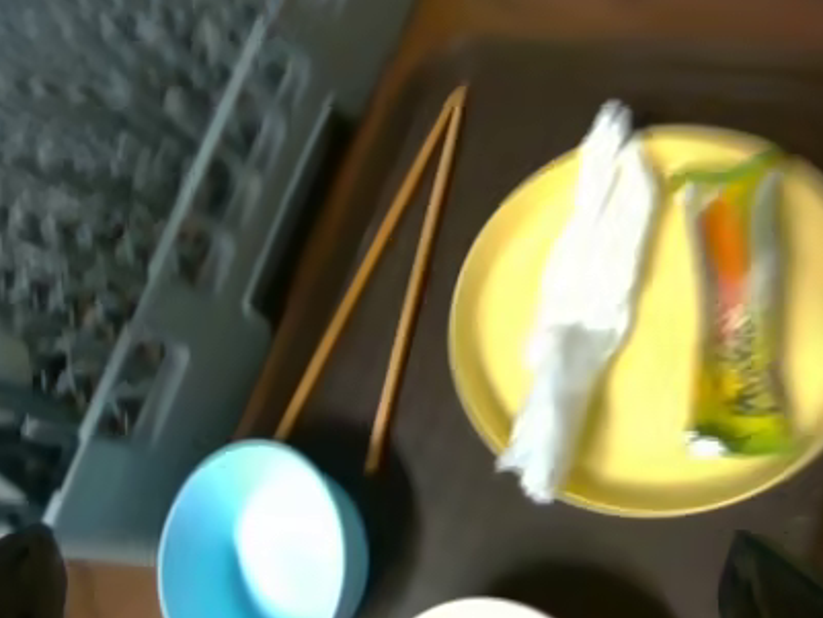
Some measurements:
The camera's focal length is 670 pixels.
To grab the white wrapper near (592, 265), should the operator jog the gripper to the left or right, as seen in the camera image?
right
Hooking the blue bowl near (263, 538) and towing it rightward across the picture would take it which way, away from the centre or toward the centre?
toward the centre
